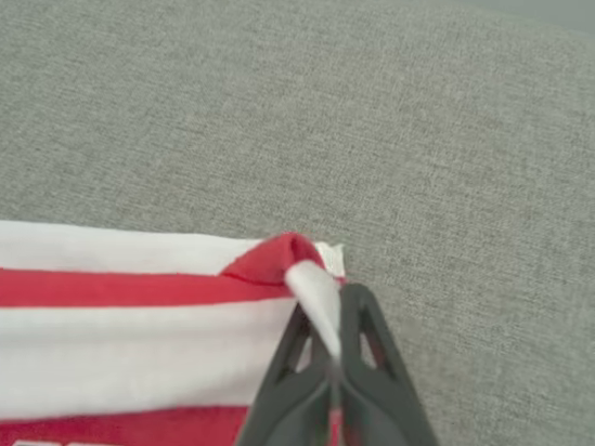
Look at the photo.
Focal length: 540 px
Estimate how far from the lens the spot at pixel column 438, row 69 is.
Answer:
Measured from the camera, the spot at pixel column 438, row 69 is 0.220 metres away.
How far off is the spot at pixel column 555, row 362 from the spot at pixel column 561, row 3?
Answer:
The segment joining the spot at pixel column 561, row 3 and the spot at pixel column 555, row 362 has a length of 0.483 metres.
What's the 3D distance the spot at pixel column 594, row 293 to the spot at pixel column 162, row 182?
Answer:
The Euclidean distance from the spot at pixel column 594, row 293 to the spot at pixel column 162, row 182 measures 0.149 metres.
